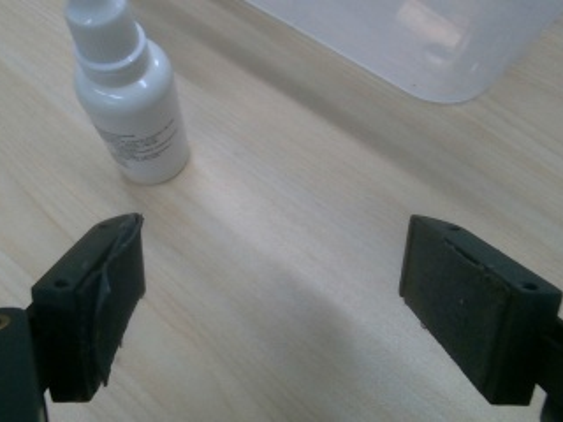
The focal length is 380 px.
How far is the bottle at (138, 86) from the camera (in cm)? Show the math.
Actual size ~ 2.9 cm
Opposite edges: (79, 99), (173, 79)
Size in the image = sqrt((173 - 79)**2 + (99 - 79)**2) = 96 px
Depth = focal length * actual size / size in the image = 380 * 2.9 / 96 = 11.5 cm
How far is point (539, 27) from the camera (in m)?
0.187
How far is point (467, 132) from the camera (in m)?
0.164
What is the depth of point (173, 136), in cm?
13.4
